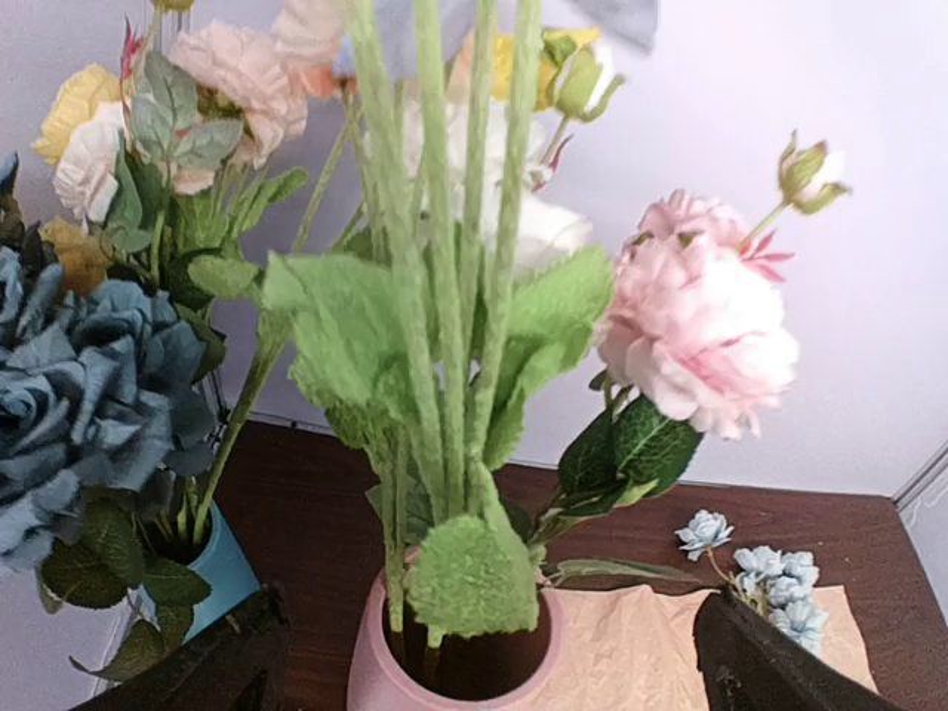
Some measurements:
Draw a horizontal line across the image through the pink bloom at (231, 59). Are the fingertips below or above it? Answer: below
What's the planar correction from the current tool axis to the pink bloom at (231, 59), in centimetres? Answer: left by 10.4 cm, up by 13.4 cm
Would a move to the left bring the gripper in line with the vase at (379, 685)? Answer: yep
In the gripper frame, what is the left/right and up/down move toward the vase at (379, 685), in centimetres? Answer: left by 4.9 cm, down by 11.6 cm
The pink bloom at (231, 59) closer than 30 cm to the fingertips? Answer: yep
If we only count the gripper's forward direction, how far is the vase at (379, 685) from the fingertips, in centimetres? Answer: 4.6 cm
